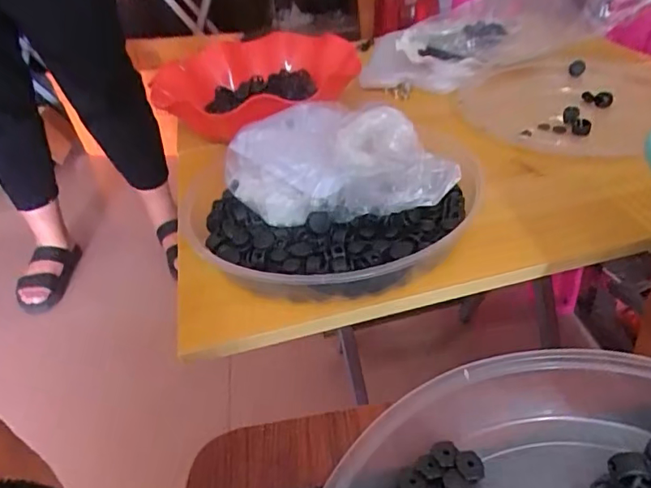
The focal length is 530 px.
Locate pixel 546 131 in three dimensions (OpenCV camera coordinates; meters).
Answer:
(0.233, -0.118, 0.551)

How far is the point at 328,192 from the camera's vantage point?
39.2 centimetres

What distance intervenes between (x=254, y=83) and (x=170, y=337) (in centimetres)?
129.8

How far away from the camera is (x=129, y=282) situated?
177.8 centimetres

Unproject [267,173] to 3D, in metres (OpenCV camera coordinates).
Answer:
(-0.046, -0.057, 0.430)

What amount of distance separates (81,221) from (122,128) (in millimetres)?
787

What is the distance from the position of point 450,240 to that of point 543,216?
109 mm

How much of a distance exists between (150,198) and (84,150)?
64.4 cm

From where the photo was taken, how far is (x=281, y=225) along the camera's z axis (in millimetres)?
414

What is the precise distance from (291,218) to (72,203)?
1.612m

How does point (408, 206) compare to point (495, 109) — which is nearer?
point (408, 206)

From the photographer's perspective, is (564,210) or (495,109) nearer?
(564,210)

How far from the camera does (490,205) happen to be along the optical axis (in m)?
0.439

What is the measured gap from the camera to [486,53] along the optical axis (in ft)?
2.379

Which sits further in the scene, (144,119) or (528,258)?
(144,119)

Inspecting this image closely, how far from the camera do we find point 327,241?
39.5 centimetres

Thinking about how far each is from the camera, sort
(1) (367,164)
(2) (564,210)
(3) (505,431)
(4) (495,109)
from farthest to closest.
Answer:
(4) (495,109) → (2) (564,210) → (1) (367,164) → (3) (505,431)

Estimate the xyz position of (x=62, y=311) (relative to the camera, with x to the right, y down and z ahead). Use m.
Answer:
(-0.874, 0.225, 1.792)

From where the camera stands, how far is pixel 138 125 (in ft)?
3.804

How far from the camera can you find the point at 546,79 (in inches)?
24.79

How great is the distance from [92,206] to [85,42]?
2.993ft

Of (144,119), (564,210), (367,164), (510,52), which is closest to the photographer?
(367,164)

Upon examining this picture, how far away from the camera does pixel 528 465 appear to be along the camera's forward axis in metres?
0.251
